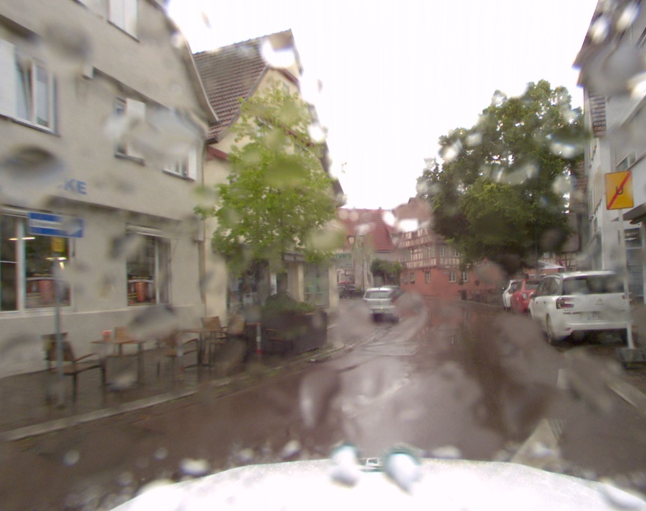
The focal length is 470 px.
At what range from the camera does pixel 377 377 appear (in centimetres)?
769

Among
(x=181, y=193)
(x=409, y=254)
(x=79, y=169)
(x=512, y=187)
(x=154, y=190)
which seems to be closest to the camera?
(x=79, y=169)

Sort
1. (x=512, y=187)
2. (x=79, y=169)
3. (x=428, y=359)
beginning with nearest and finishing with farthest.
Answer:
(x=428, y=359), (x=79, y=169), (x=512, y=187)

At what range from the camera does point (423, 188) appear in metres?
30.5

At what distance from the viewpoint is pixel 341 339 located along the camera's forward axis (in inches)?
535

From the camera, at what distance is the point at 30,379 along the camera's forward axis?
30.7 ft

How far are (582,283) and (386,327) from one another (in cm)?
1002

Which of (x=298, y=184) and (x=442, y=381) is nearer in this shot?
(x=442, y=381)

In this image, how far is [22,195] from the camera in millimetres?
9666

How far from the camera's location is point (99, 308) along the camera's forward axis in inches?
434

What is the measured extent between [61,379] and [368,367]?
20.5 ft

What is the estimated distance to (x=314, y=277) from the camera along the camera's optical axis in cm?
2257

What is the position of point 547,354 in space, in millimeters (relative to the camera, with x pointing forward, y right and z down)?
(8780, 4475, 1942)

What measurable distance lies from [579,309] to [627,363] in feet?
7.98

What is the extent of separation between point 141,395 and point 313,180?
6.05 m

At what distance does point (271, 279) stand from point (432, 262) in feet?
108

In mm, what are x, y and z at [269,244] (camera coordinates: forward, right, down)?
(10800, -1133, -216)

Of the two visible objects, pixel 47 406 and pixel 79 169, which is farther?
pixel 79 169

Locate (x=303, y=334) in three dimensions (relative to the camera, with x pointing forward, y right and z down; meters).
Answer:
(11.03, -0.38, 1.85)

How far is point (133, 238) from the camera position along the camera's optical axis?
1188 cm

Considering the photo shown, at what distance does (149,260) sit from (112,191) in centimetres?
249

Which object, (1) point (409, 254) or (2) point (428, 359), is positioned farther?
(1) point (409, 254)

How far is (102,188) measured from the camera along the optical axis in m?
11.1
